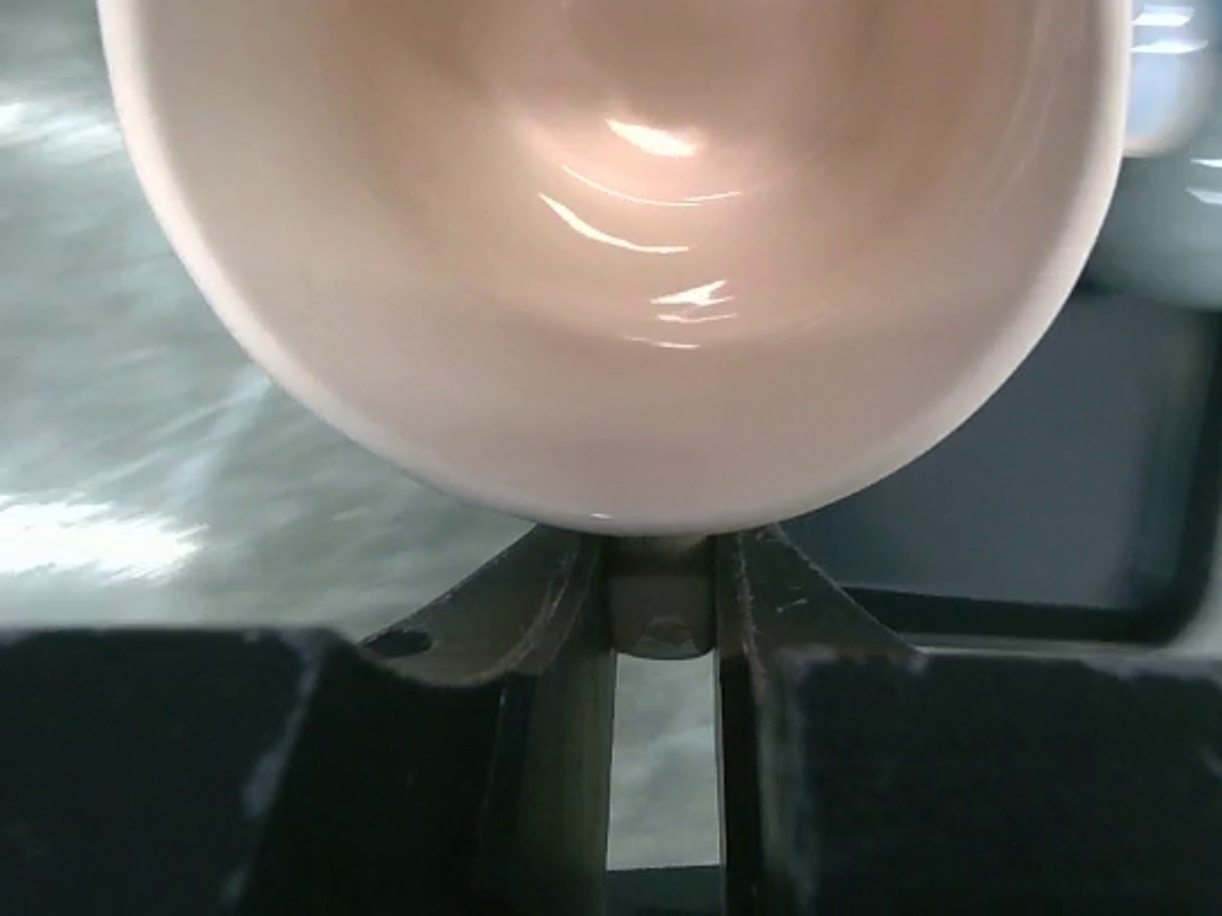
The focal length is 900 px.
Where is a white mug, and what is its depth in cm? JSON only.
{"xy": [647, 167], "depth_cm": 14.0}
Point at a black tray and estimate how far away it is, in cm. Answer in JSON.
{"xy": [1058, 521], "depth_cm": 38.4}
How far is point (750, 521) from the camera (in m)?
0.094
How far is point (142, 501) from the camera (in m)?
0.255
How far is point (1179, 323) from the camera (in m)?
0.403
